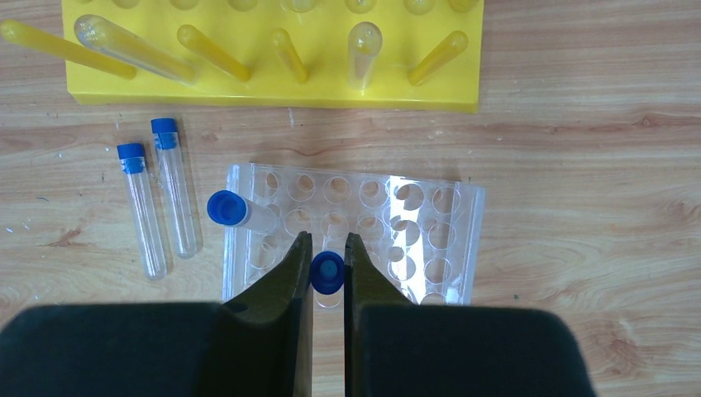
How much farther the blue cap at (328, 274) is than point (519, 327) from the camera: 9.0 cm.
Of point (563, 110) and point (349, 76), the one with the larger depth is point (563, 110).
From where the picture was taken, point (116, 246) is about 22.1 cm away.
The distance between the camera and point (174, 183) comes out to 21.4 cm.
From where the picture was taken, point (601, 151) is about 21.2 cm away.
